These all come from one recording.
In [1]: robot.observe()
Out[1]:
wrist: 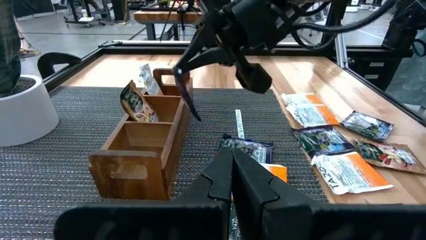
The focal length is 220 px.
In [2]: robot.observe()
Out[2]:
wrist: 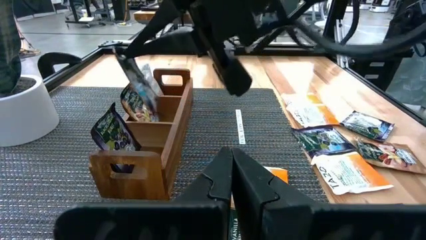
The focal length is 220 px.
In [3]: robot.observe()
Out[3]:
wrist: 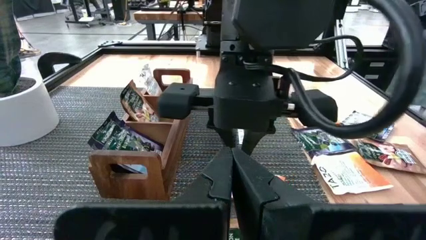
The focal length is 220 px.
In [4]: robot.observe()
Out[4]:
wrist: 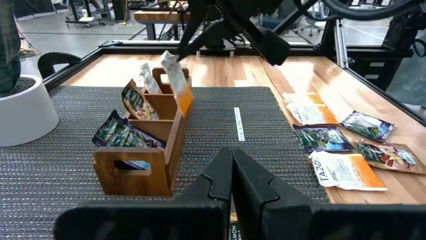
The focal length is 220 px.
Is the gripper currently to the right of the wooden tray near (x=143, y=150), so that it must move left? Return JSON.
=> {"estimate": true}
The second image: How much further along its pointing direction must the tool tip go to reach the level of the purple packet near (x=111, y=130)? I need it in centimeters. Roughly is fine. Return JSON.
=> {"estimate_cm": 13}
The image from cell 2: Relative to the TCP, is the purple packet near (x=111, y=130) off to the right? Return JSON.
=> {"estimate": false}
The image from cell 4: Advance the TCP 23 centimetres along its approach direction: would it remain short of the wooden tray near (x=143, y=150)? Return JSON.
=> {"estimate": false}
